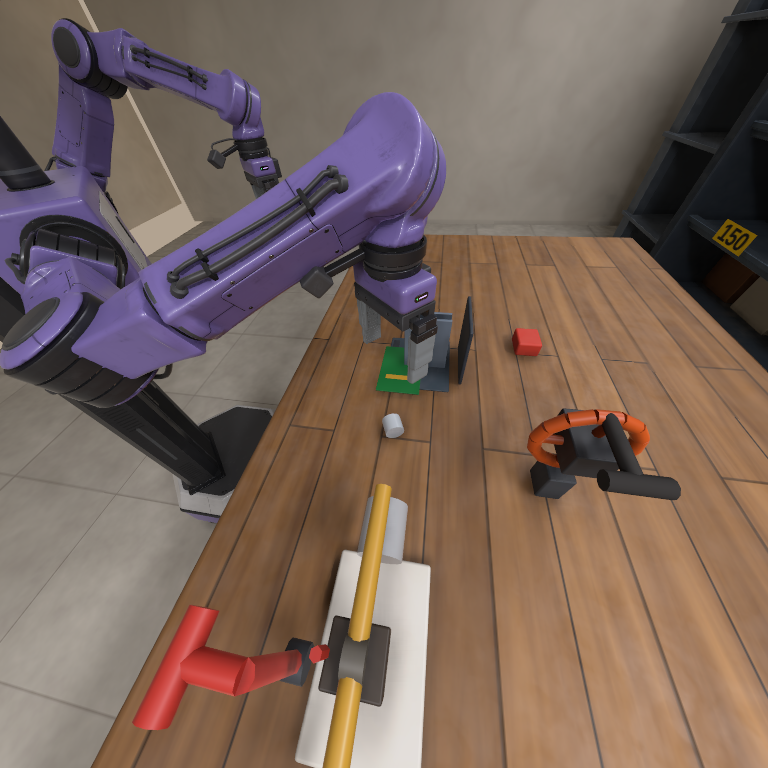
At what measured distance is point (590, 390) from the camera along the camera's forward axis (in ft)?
1.85

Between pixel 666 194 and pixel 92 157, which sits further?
pixel 666 194

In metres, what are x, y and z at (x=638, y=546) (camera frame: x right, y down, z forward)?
(0.347, 0.222, 0.382)

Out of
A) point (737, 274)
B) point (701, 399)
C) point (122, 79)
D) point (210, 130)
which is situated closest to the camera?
point (701, 399)

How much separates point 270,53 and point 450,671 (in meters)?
4.15

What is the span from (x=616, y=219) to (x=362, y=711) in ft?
14.12

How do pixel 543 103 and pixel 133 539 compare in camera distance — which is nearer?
pixel 133 539

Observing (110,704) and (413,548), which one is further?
(110,704)

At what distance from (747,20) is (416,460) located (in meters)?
3.12

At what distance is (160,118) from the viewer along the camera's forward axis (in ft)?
9.97

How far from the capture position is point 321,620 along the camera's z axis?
346 mm

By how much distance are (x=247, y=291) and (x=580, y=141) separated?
3802mm

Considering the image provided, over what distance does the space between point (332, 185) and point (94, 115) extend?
2.797 feet

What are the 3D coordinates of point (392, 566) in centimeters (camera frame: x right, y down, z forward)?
(1.1, 23.8, 36.5)

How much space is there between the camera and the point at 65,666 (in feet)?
3.06

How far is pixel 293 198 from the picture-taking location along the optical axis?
21.4 centimetres

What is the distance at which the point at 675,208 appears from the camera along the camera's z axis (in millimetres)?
2241

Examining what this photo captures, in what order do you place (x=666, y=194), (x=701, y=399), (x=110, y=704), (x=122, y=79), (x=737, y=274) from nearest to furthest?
(x=701, y=399)
(x=122, y=79)
(x=110, y=704)
(x=737, y=274)
(x=666, y=194)

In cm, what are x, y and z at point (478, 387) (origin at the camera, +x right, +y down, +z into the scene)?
(19.6, 0.7, 58.2)

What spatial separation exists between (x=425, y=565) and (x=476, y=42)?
3.68m

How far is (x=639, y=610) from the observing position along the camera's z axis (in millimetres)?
339

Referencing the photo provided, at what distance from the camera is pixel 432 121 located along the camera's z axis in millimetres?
2702

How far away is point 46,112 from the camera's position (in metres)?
2.84
